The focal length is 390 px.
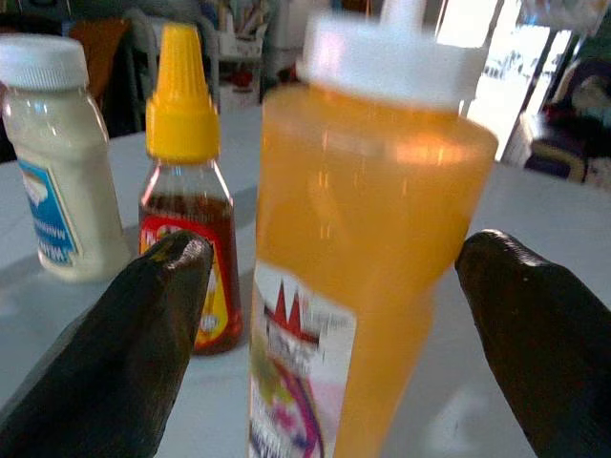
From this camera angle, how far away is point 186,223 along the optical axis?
0.172 meters

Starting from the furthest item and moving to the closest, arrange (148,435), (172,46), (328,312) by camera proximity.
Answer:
(172,46)
(328,312)
(148,435)

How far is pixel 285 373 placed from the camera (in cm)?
10.5

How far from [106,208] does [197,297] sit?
0.562ft

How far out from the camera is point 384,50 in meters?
0.070

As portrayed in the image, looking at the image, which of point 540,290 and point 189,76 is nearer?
point 540,290

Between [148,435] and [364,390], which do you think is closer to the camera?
[148,435]

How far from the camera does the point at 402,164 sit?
0.229 ft

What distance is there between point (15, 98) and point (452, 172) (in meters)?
0.215

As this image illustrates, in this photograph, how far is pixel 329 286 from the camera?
86mm

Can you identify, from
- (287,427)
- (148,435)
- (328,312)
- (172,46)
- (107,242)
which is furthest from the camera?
(107,242)

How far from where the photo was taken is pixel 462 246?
0.098 meters

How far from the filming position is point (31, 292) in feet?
0.781

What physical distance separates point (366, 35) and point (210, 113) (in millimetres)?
103

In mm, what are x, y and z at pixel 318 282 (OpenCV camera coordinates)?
(3, 13, 87)

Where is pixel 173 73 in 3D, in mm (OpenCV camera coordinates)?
(-51, -58, 149)

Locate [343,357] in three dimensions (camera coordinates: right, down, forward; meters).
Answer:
(0.009, 0.033, 0.095)

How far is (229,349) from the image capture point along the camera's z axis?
212 mm

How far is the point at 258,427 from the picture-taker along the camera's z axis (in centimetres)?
12.9

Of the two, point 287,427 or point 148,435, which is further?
point 287,427

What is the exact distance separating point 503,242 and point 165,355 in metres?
0.076

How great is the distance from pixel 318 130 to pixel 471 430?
18.6 centimetres

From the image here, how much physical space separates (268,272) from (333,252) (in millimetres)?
22
